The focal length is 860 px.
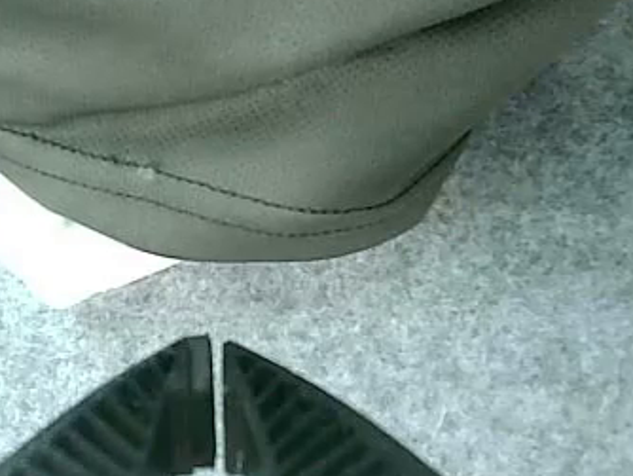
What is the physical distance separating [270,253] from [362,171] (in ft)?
0.088

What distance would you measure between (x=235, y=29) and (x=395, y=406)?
0.307ft

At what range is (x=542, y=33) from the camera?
0.154m

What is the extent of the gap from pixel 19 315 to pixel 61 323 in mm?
11

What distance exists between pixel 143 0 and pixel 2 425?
0.120 metres

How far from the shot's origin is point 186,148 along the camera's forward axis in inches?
6.51

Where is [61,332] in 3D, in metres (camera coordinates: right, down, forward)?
(-0.062, 0.023, 0.206)

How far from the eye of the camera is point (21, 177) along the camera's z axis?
0.577 ft

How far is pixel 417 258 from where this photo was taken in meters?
0.189

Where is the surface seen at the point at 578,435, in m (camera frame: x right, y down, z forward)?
(0.056, 0.042, 0.192)

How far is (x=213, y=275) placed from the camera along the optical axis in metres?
0.197

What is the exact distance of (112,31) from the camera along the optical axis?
15.0 cm

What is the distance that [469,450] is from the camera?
0.195 meters

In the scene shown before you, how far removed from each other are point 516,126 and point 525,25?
33 mm

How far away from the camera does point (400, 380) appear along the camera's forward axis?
0.637ft

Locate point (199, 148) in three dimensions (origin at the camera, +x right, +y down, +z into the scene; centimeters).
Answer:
(-2.3, -1.7, 16.5)

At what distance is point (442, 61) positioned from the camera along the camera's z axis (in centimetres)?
15.3
